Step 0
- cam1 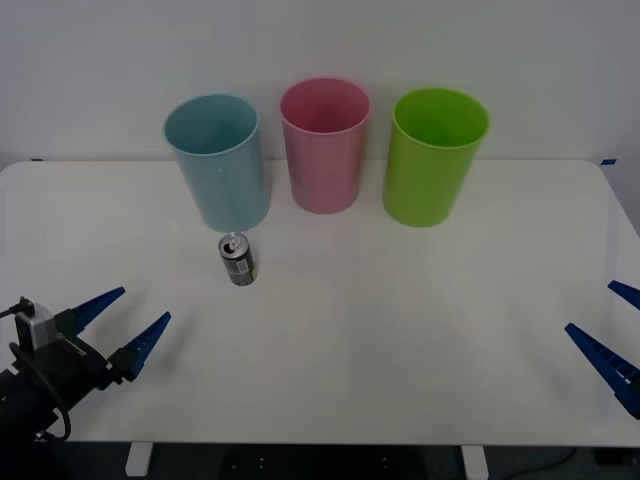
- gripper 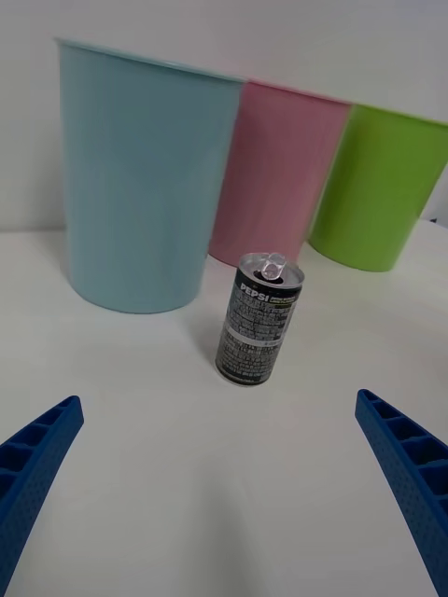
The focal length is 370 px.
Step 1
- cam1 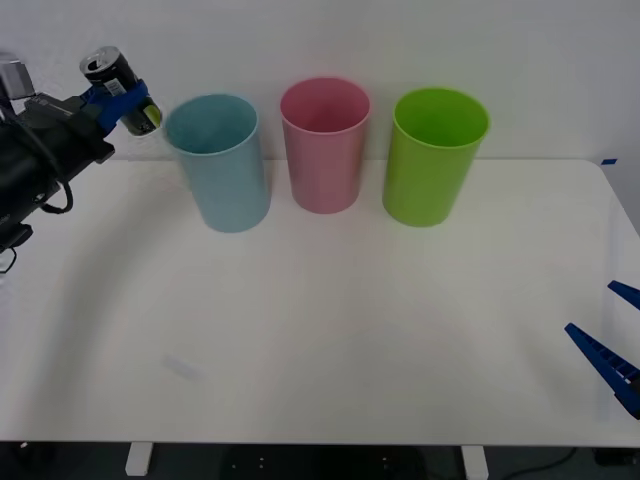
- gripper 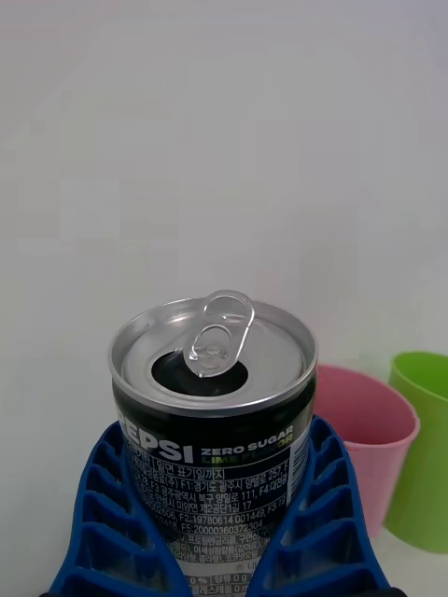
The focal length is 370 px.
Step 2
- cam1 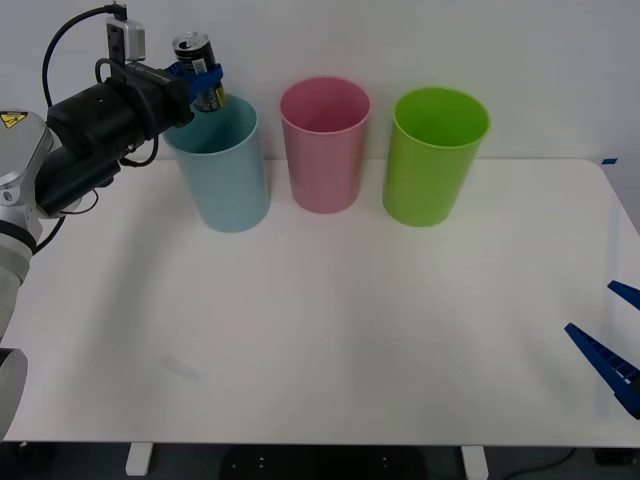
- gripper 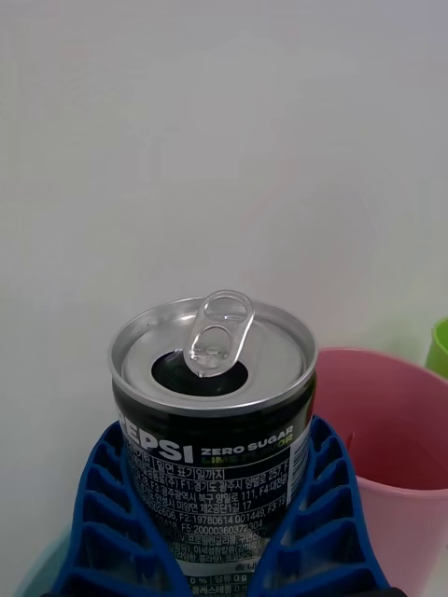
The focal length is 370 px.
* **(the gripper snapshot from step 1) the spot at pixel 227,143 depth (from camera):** 353 millimetres
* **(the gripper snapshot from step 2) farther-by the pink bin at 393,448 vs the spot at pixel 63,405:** 117 millimetres
